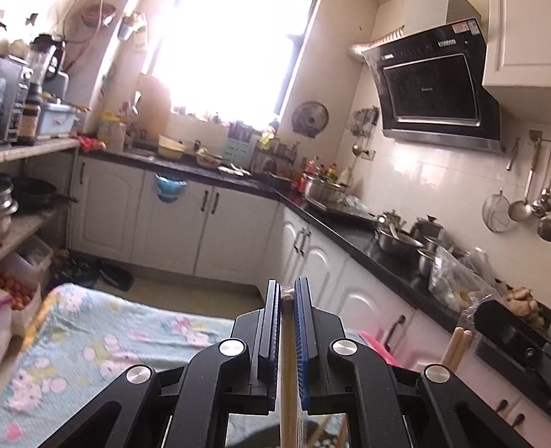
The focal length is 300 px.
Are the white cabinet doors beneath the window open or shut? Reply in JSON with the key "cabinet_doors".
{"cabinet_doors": "shut"}
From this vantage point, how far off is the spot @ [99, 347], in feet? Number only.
1.4
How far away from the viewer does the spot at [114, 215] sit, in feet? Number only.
5.1
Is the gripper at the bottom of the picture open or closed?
The gripper looks closed, with its two dark fingers close together.
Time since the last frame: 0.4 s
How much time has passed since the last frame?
It has been 0.4 s since the last frame.
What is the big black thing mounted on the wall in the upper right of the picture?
It is a black range hood.
